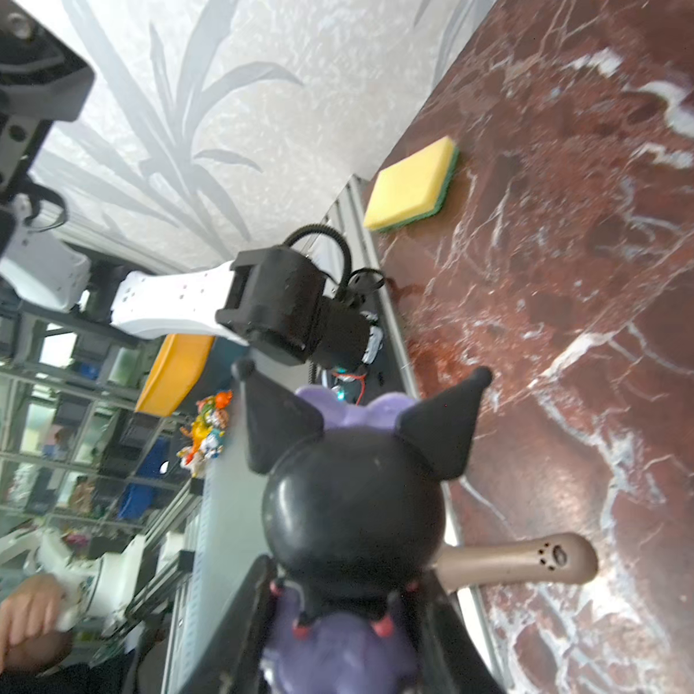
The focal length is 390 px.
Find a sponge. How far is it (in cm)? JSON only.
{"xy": [409, 189], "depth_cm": 41.0}
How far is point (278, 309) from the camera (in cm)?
31.5
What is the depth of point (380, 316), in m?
0.405
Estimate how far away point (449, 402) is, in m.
0.089
